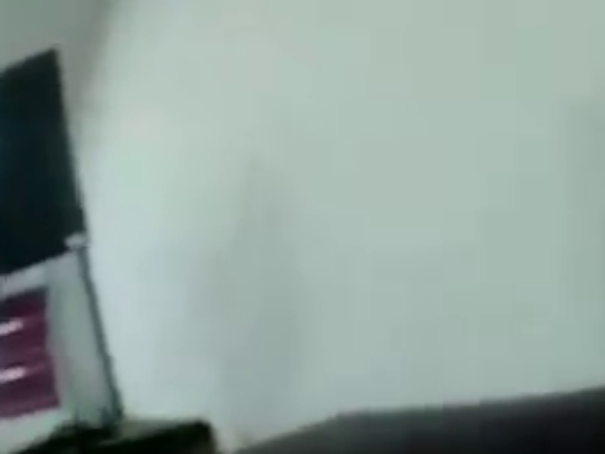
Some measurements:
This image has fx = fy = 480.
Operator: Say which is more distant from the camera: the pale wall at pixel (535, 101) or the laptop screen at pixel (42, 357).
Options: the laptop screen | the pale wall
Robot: the laptop screen
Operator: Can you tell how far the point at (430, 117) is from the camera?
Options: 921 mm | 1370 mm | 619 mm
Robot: 619 mm
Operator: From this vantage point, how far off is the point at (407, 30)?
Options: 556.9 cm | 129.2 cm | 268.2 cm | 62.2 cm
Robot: 62.2 cm
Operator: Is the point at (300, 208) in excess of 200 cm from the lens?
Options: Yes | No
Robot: No
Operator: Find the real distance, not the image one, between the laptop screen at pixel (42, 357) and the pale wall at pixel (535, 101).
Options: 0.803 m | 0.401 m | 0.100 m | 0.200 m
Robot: 0.803 m
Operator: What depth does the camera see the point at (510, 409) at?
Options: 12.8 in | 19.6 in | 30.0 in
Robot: 19.6 in
